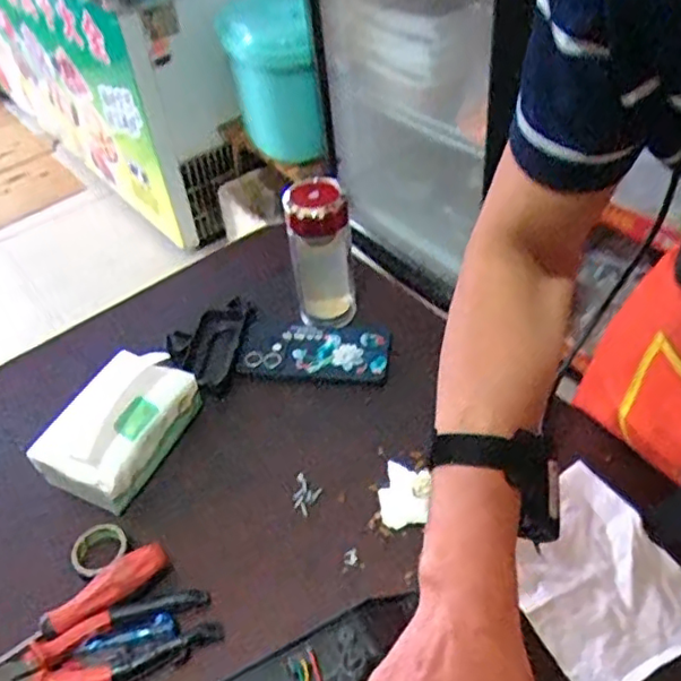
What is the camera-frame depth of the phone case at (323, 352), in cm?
73.1
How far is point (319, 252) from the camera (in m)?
0.690
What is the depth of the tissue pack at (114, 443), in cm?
63.9
